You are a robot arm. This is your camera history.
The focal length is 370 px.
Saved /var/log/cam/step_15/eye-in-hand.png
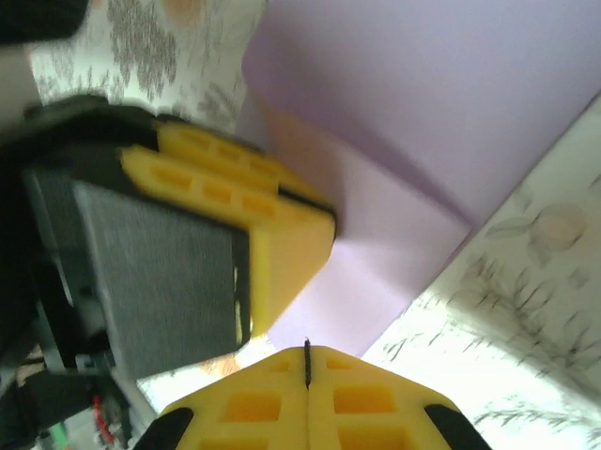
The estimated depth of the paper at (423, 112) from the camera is 96 mm.
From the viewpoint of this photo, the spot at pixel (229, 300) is 88 mm away.
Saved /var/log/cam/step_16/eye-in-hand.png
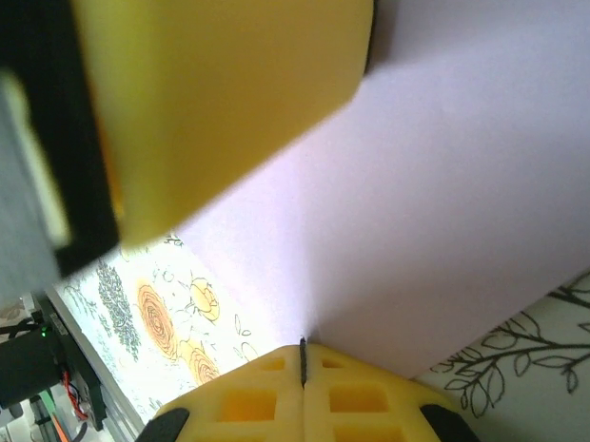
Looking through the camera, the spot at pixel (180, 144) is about 30 mm away.
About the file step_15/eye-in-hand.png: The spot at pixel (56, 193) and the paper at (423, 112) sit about 90 mm from each other.
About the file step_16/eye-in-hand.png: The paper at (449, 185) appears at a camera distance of 57 mm.
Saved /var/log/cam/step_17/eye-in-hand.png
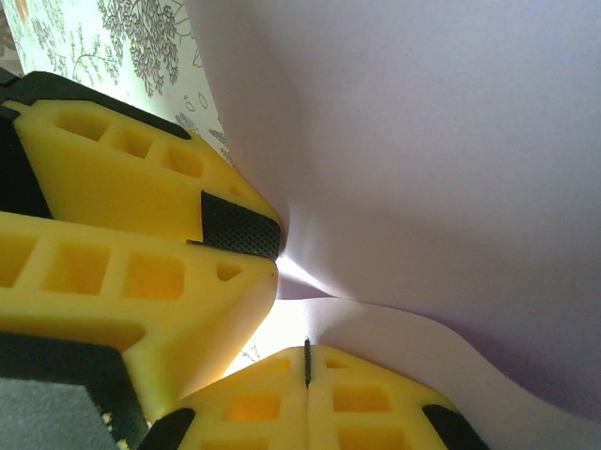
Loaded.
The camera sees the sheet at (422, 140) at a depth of 57 mm.
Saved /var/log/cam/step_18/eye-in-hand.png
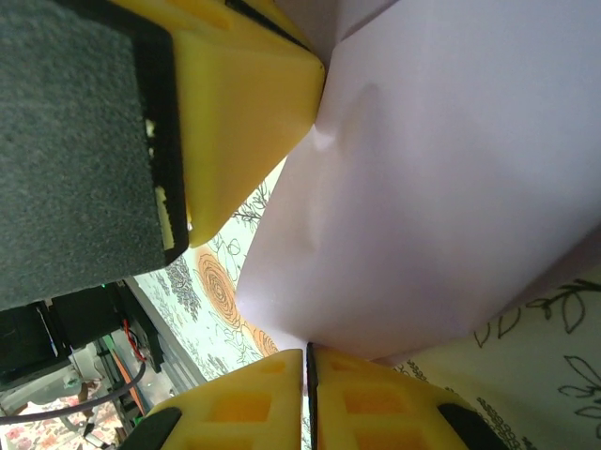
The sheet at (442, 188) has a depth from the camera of 63 mm.
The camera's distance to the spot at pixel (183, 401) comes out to 64 mm.
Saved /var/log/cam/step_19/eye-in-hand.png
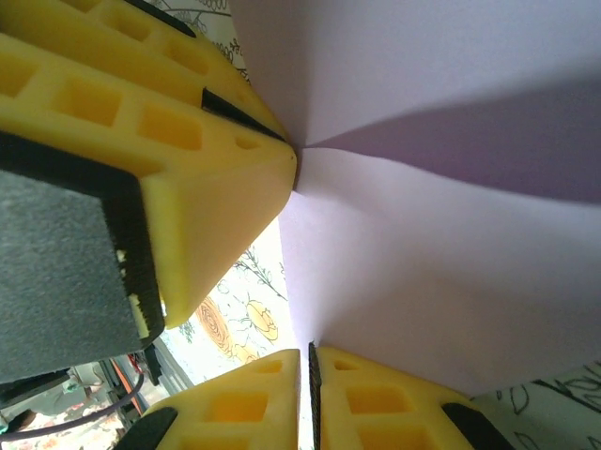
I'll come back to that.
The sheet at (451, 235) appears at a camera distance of 59 mm.
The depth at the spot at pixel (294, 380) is 72 mm.
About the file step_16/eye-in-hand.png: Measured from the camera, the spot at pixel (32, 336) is 377 mm away.
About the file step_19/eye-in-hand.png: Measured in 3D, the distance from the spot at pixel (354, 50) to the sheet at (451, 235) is 34 mm.
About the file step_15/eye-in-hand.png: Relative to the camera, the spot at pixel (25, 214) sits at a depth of 85 mm.
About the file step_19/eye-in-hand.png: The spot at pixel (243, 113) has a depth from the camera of 74 mm.
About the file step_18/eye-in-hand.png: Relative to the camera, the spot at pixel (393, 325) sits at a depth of 81 mm.
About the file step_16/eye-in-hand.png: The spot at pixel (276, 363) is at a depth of 81 mm.
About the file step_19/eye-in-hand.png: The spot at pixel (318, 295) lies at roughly 94 mm from the camera.
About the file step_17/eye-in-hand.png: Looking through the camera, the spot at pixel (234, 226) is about 93 mm away.
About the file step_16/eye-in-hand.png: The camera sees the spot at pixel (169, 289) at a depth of 150 mm.
